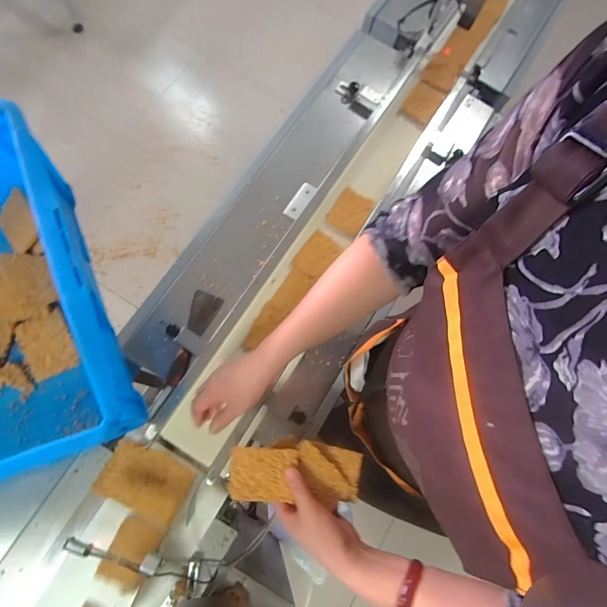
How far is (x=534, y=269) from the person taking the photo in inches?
8.96

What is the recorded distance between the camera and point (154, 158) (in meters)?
1.500

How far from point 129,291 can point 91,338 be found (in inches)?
40.46

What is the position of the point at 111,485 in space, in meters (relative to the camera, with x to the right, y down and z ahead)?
(-0.305, 0.287, 0.510)

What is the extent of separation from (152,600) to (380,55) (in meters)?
1.164

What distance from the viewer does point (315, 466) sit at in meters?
0.460

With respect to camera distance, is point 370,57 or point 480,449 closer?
point 480,449

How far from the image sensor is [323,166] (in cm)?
75.4

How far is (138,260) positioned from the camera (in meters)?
1.347

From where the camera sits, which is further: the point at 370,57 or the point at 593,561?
the point at 370,57

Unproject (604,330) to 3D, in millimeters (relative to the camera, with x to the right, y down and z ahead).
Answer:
(150, 15, 187)

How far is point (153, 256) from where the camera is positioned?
137.0 centimetres

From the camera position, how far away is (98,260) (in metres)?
1.330

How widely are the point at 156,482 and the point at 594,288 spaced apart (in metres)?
0.592

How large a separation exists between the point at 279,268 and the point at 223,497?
0.413 metres

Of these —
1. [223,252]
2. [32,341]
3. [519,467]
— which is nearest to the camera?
[519,467]

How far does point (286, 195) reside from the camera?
0.719 m

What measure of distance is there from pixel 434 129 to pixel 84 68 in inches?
68.49

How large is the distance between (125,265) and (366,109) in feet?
3.337

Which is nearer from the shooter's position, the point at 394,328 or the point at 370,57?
the point at 394,328

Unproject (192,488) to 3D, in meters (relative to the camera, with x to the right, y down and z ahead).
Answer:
(-0.183, 0.304, 0.537)

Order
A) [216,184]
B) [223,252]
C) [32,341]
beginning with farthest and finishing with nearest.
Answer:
[216,184], [223,252], [32,341]

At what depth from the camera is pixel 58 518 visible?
0.502 m
